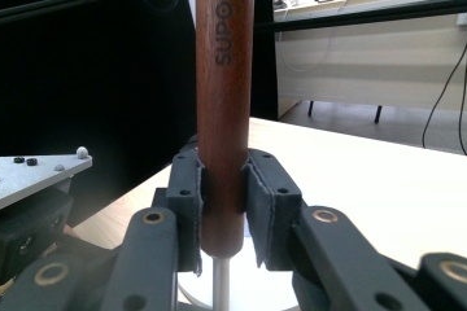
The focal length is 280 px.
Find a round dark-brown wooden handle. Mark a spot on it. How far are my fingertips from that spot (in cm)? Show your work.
Where the fingertips would meet: at (219, 171), depth ~ 11.2 cm
Round dark-brown wooden handle: at (222, 16), depth ~ 8.2 cm
Forward = object depth - fingertip depth = 8.2 - 11.2 = -3.0 cm
Right of the fingertips ~ -0.1 cm
Down from the fingertips ~ -4.7 cm
Total distance = sqrt(forward**2 + right**2 + down**2) = sqrt((-3.0)**2 + (-0.1)**2 + (-4.7)**2) = 5.6 cm
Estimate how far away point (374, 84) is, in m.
1.340
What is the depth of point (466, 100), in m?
1.073
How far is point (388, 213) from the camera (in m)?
0.332
